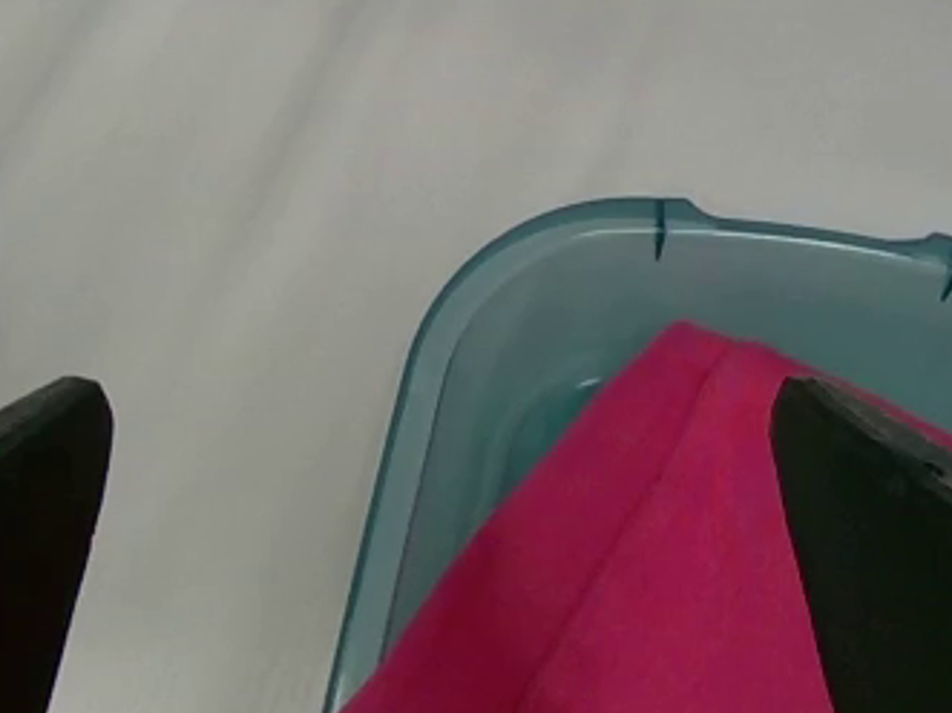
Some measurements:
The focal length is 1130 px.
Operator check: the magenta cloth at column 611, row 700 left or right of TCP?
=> right
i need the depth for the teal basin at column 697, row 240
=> approximately 383 millimetres
